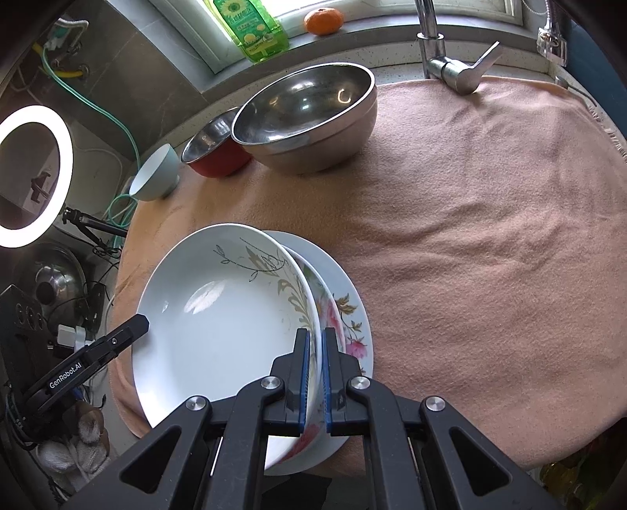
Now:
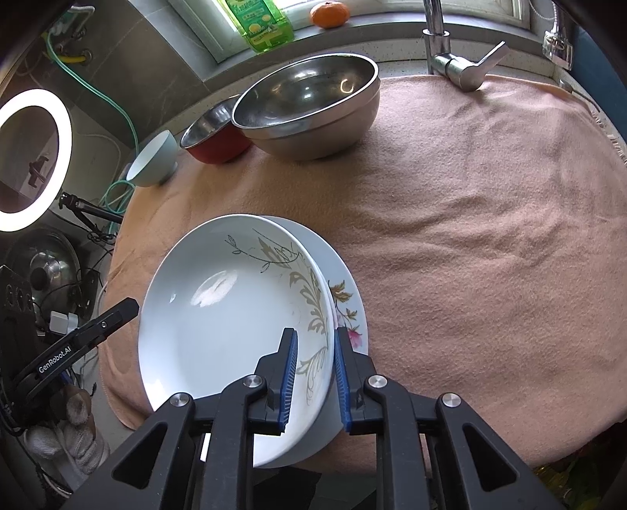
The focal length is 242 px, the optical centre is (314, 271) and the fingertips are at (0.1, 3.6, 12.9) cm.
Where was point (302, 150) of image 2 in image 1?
[302, 163]
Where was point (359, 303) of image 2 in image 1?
[363, 314]
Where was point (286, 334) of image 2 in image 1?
[300, 335]
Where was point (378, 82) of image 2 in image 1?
[375, 91]
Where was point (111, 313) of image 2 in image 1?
[121, 330]
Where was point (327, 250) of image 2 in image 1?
[331, 264]
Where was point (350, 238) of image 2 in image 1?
[353, 250]
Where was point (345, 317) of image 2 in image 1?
[350, 329]
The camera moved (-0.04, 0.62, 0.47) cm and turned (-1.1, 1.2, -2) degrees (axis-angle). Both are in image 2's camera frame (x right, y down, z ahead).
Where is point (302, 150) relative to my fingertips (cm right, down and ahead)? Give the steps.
Same point in image 1: (302, 163)
Lens distortion: small
Corrected for the turn = (302, 163) rotated by (1.1, -1.2, 2) degrees = (301, 157)
Disparity in y = 157 - 150 = 7 px, too small to triangulate
Depth ≈ 18.4 cm
Right of the camera ≈ -1.0 cm
Down from the camera ≈ -10.2 cm
From the fingertips = (right, down, depth) - fingertips = (-1.0, -10.2, 18.4) - (0.1, 3.6, 12.9) = (-1.1, -13.8, 5.5) cm
Between the fingers? no
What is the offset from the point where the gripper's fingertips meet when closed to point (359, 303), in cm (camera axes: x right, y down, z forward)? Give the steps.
Same point in image 1: (363, 314)
Lens distortion: small
Corrected for the turn = (363, 314) rotated by (1.1, -1.2, 2) degrees = (356, 311)
Disparity in y = 311 - 303 = 8 px, too small to triangulate
Depth ≈ 14.4 cm
Right of the camera = (x - centre x) × depth / focal length = (359 - 314) × 14.4 / 242 = 2.7 cm
Down from the camera = (y - centre y) × depth / focal length = (303 - 271) × 14.4 / 242 = 1.9 cm
From the fingertips = (right, down, depth) - fingertips = (2.7, 1.9, 14.4) - (0.1, 3.6, 12.9) = (2.6, -1.7, 1.5) cm
Between the fingers? no
